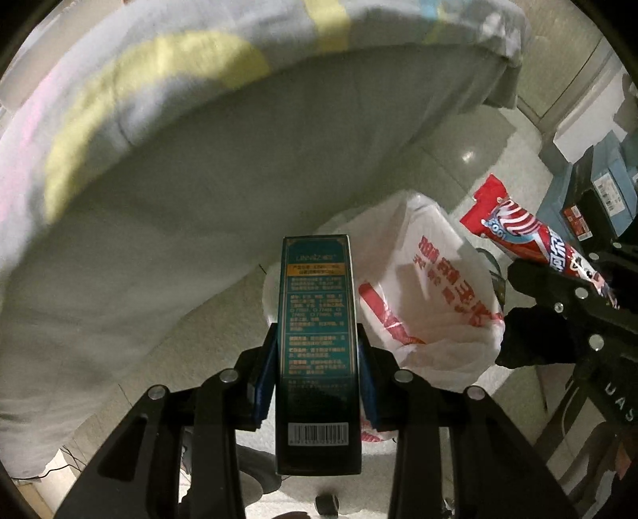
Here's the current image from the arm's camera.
Operator: At what distance from the camera does the point at (495, 143) appear in cm? Return JSON.
Robot: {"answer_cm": 54.2}
Operator: Point to a dark green box, then give the depth in cm. Return JSON.
Robot: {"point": [318, 319], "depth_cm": 10.5}
